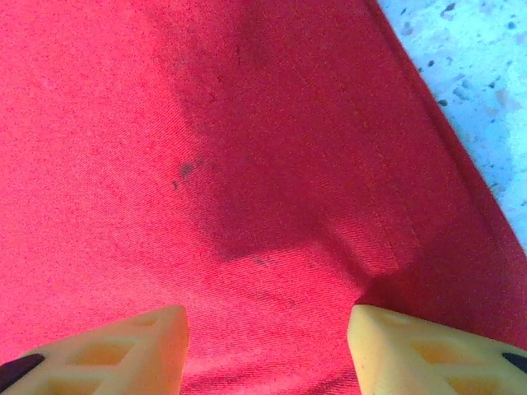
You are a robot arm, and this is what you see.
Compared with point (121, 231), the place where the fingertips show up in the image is lower.
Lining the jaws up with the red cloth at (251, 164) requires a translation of 0.5 cm to the left and 4.2 cm up.
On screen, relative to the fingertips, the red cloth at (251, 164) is higher.
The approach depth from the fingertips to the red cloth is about 1.5 cm.
